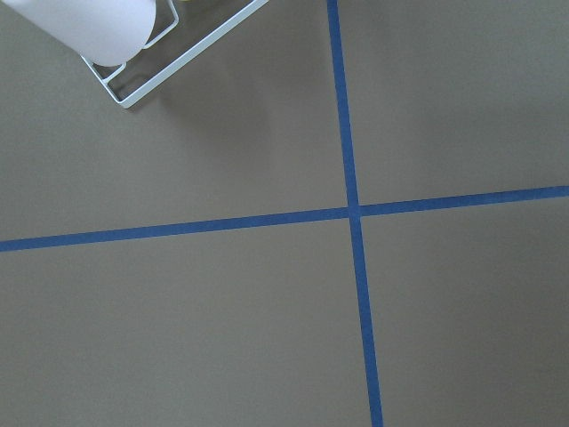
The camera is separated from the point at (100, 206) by 38.3 cm.
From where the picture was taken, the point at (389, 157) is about 37.0 cm away.
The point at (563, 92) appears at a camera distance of 36.5 cm.
